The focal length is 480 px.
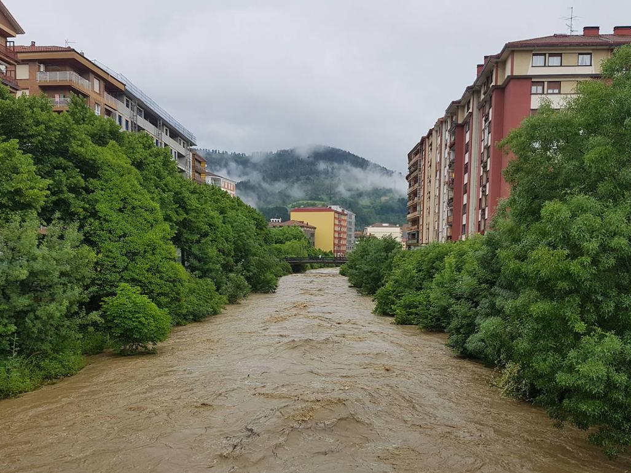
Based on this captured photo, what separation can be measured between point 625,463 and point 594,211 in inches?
236

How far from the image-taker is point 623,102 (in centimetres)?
1046

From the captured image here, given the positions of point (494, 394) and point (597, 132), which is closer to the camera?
point (597, 132)

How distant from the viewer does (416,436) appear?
12.6 metres

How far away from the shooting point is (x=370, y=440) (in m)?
12.2

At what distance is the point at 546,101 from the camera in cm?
1279

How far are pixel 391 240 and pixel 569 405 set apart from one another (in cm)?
4602

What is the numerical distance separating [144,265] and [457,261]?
52.2ft

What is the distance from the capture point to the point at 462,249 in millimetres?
26719

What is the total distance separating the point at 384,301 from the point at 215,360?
746 inches

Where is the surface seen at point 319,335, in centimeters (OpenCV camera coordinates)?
(23, 539, 2627)

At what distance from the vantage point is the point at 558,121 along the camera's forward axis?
460 inches

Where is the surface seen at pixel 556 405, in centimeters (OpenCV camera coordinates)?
(558, 391, 1124)

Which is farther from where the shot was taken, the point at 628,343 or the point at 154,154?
the point at 154,154

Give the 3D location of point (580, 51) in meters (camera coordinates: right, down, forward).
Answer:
(19.67, -13.75, 36.01)

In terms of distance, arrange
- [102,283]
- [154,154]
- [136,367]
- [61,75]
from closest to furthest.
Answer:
1. [136,367]
2. [102,283]
3. [154,154]
4. [61,75]

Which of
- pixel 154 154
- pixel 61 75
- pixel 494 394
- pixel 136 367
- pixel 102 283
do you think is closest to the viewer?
pixel 494 394

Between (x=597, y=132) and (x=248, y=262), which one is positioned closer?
(x=597, y=132)

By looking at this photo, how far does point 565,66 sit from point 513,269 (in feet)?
105

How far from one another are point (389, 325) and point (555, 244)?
73.0 feet

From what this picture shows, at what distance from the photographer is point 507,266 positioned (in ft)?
37.2

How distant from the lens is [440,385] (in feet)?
57.3

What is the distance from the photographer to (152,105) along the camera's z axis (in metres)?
60.5
